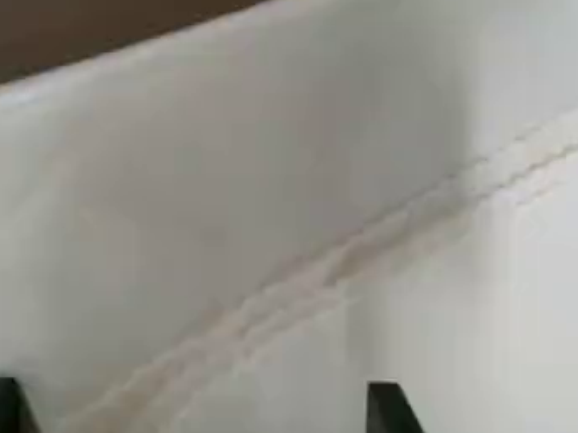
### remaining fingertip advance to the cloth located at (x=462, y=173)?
42 millimetres

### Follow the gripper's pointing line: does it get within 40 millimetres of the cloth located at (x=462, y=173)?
no

